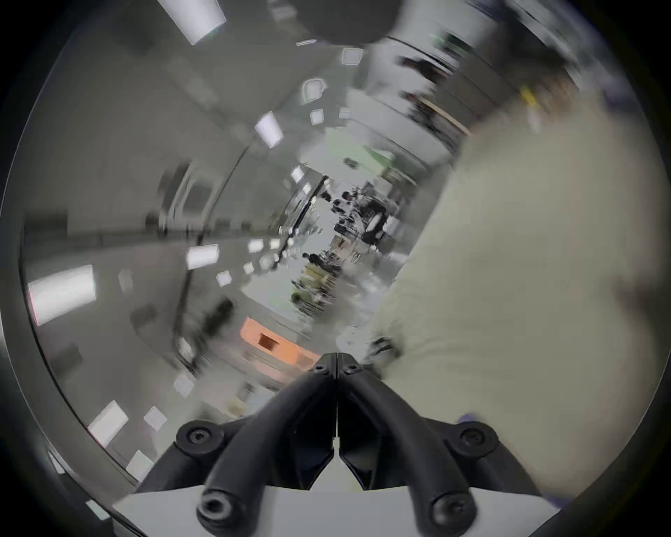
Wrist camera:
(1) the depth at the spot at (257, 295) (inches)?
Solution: 263.9 in
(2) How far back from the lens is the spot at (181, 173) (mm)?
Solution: 2208 mm
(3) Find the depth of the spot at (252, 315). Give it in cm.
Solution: 668.0 cm
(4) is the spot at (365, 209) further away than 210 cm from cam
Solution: yep
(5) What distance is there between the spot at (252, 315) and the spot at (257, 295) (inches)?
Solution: 30.4 in
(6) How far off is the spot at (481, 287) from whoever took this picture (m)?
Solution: 0.388 m
